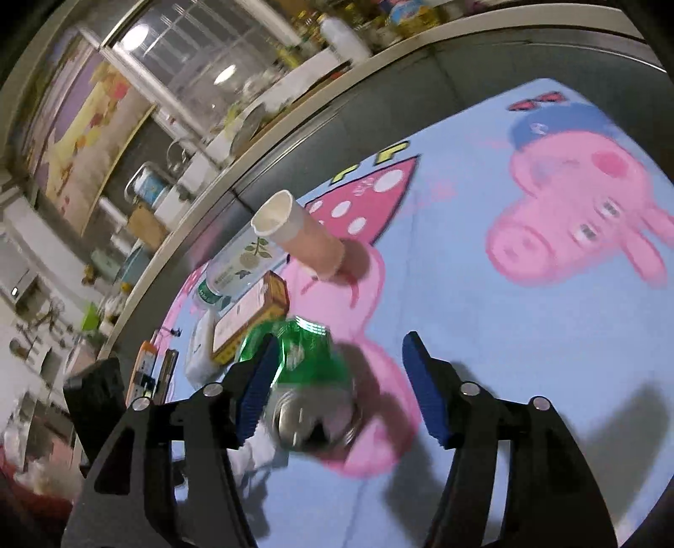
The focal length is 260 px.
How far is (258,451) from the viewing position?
186 millimetres

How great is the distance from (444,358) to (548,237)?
4.25 inches

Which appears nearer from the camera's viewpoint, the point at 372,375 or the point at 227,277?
the point at 372,375

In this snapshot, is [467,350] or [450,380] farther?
[467,350]

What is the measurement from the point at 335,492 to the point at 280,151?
0.760 meters

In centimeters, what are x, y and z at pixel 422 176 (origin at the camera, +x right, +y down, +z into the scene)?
(9.0, -10.6, 25.6)

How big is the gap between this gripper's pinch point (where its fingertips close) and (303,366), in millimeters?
33

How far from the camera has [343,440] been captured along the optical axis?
150 millimetres

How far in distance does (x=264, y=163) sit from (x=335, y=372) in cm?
69.4

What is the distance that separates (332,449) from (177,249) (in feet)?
2.855

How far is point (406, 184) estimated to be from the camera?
0.874ft

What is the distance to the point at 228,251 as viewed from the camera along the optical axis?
1.136 ft

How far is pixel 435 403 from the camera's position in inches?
2.98

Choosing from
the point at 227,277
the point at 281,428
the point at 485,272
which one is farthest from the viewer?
the point at 227,277

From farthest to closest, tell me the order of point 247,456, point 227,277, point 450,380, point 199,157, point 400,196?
1. point 199,157
2. point 227,277
3. point 400,196
4. point 247,456
5. point 450,380

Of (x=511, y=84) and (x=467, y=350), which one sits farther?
(x=511, y=84)

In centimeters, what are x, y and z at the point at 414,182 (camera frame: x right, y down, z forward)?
(8.1, -9.9, 25.9)

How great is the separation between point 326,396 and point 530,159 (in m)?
0.249

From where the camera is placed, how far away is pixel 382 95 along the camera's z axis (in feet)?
2.038

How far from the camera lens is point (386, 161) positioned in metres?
0.329

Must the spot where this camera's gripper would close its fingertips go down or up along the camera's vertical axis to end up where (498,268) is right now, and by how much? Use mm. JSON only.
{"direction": "up", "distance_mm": 41}

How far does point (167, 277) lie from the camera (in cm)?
83.4

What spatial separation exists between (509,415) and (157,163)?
1.620 metres

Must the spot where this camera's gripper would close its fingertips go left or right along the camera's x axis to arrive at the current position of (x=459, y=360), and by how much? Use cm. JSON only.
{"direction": "right", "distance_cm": 7.0}

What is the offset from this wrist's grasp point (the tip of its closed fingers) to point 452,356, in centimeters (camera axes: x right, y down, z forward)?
(6.7, 1.2, 1.0)

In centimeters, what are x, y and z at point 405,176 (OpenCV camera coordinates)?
(7.7, -11.3, 27.7)

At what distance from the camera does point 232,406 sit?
2.83 inches
